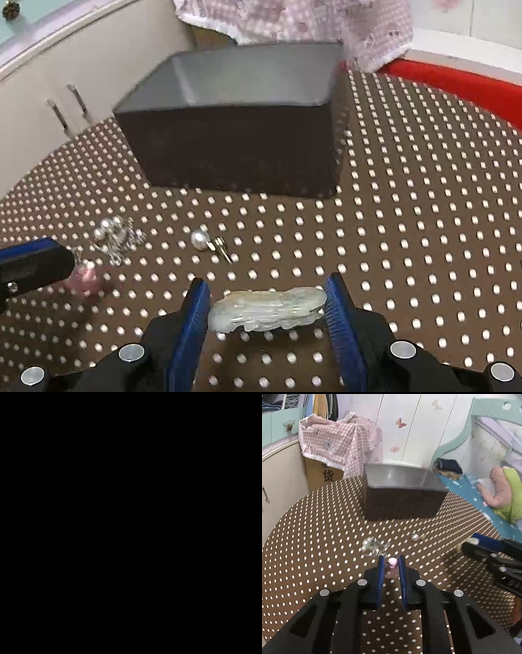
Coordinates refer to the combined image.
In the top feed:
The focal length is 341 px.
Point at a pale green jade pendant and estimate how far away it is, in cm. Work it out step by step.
Position in the image: (267, 307)
Opposite edges: (265, 290), (268, 332)
Size in the image = √((268 - 265)² + (332 - 290)²) = 42 px
Actual size ≈ 1.5 cm
Depth = focal length × actual size / size in the image = 341 × 1.5 / 42 = 12.2 cm
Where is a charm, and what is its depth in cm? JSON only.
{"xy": [85, 277], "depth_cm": 19.3}
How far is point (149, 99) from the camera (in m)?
0.204
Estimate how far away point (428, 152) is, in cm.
22.2
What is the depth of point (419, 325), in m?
0.143
